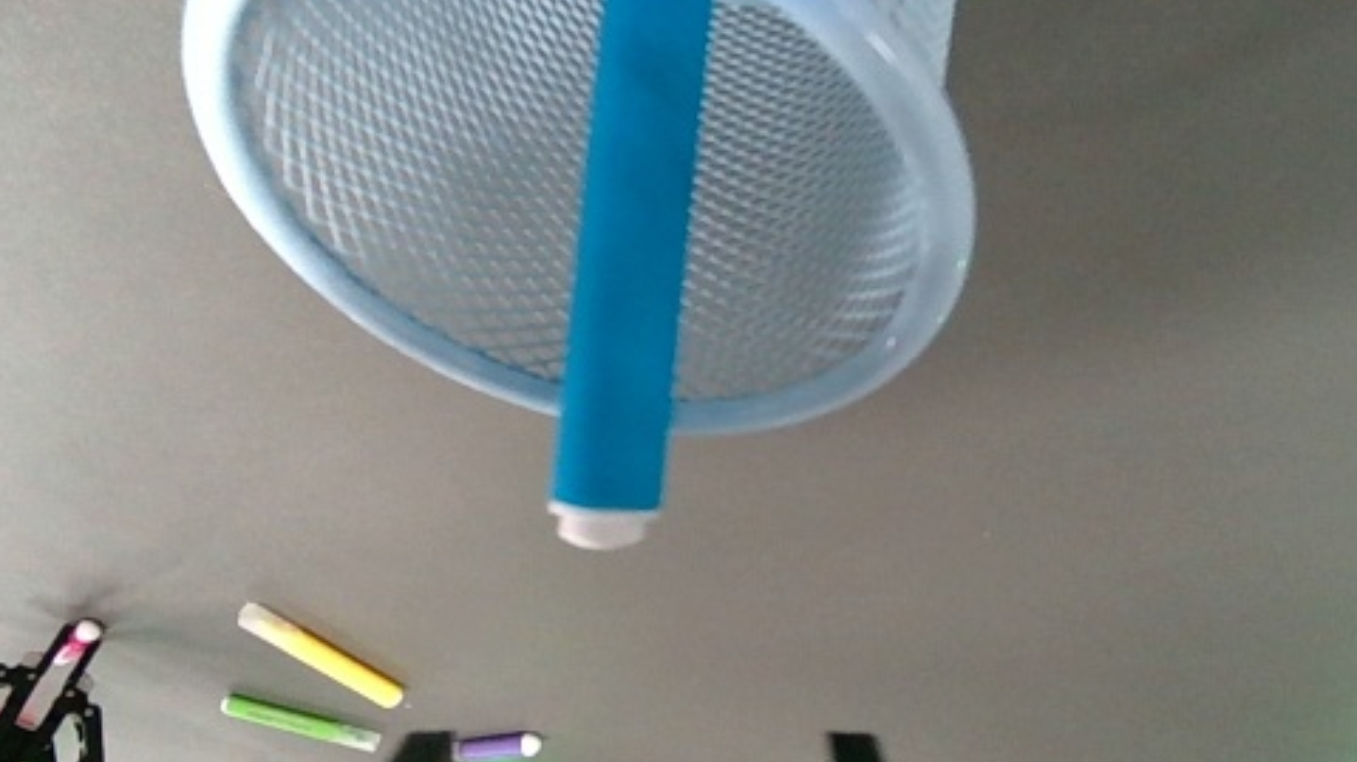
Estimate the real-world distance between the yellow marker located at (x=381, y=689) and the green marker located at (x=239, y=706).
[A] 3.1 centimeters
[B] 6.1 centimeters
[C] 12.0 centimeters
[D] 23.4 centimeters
D
